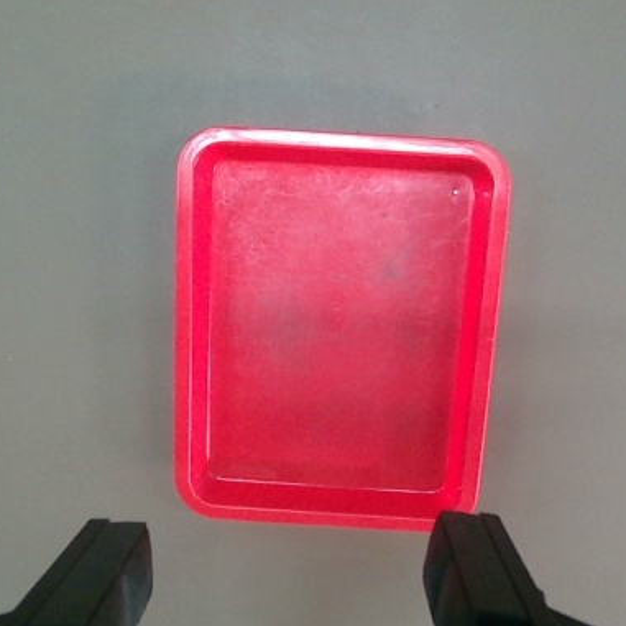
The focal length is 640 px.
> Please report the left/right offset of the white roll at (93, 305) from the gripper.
I can't spot any white roll.
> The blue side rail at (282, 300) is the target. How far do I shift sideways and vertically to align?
I can't see the blue side rail here.
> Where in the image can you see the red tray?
(340, 327)
